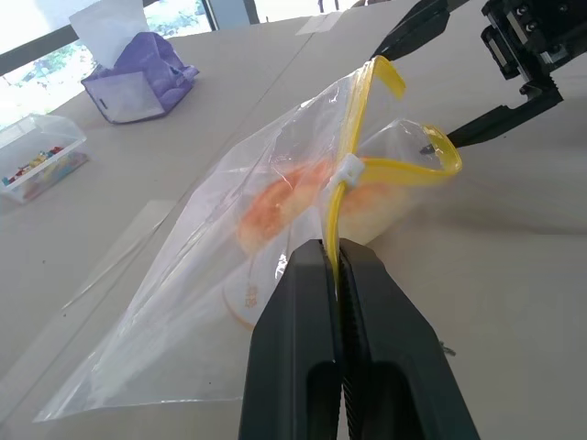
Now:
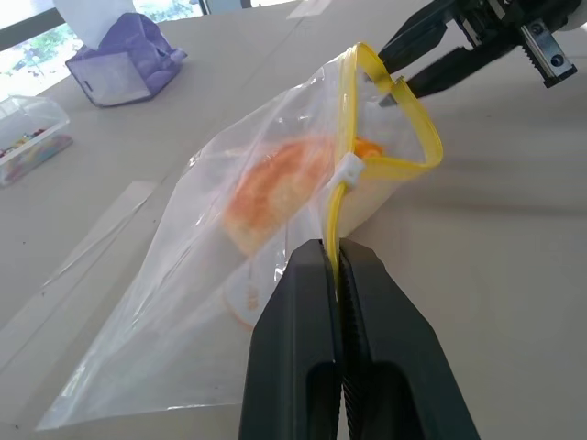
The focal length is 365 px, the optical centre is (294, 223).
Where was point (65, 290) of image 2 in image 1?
[86, 311]
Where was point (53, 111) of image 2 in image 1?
[70, 129]
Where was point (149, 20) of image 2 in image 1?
[162, 38]
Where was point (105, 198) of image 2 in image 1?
[123, 217]
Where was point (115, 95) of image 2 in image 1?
[129, 113]
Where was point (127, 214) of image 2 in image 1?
[145, 233]
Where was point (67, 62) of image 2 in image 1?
[83, 81]
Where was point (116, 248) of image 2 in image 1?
[136, 269]
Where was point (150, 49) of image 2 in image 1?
[164, 67]
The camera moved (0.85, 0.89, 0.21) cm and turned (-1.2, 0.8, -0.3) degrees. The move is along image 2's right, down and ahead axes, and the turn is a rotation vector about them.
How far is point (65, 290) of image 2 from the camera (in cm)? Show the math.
In image 1: (86, 311)
Lens distortion: small
With the camera's turn undone = (86, 311) rotated by (1.2, -0.8, 0.3) degrees = (80, 303)
Disparity in x = 80 − 65 = 15 px
Pixels from centre = 80 − 294 = -214 px
Depth = (focal length × move right − pixels from centre × move ahead) ÷ disparity = (365 × 0.85 − (-214) × 0.21) ÷ 15 = (310.25 − (-44.94)) ÷ 15 = 355.19 ÷ 15 = 23.7 cm
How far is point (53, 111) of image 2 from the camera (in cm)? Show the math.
In image 1: (70, 129)
Lens distortion: small
With the camera's turn undone = (70, 129) rotated by (1.2, -0.8, 0.3) degrees = (62, 119)
Disparity in x = 62 − 53 = 9 px, too small to triangulate
Depth ≈ 39.8 cm
